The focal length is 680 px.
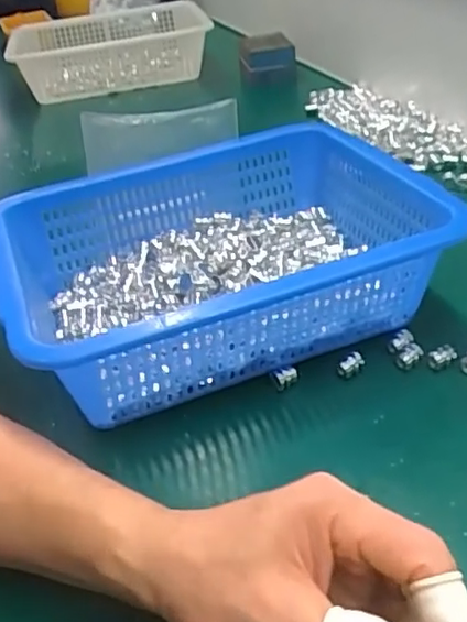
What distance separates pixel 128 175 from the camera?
538 millimetres

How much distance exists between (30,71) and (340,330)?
27.67 inches

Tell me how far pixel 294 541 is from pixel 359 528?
0.025 metres

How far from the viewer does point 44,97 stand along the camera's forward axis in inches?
38.49

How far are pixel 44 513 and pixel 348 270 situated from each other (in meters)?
0.210

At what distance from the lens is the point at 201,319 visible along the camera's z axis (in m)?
0.377

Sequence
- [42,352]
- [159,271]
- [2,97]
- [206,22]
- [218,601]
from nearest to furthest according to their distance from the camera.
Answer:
[218,601] → [42,352] → [159,271] → [206,22] → [2,97]

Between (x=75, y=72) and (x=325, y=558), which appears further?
(x=75, y=72)

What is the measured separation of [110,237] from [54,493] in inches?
10.67

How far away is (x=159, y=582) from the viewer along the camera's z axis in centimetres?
28.0

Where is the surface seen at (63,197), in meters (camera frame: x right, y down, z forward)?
(-0.134, -0.089, 0.524)

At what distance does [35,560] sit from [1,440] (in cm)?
6.3

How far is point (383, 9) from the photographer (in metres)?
0.933

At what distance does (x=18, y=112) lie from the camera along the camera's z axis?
1.511 metres

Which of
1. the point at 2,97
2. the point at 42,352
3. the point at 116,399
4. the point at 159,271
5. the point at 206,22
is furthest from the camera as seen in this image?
the point at 2,97

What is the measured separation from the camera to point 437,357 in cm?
46.0

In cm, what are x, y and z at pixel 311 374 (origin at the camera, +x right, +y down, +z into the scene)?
(5.2, 4.3, 46.4)

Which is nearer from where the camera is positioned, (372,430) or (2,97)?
(372,430)

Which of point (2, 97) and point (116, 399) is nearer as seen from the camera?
point (116, 399)

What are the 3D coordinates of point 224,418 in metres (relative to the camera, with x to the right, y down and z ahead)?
(-0.006, 0.070, 0.449)

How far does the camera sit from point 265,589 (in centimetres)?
25.8

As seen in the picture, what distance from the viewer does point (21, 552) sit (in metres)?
0.325

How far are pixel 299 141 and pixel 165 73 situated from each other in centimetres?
52.2
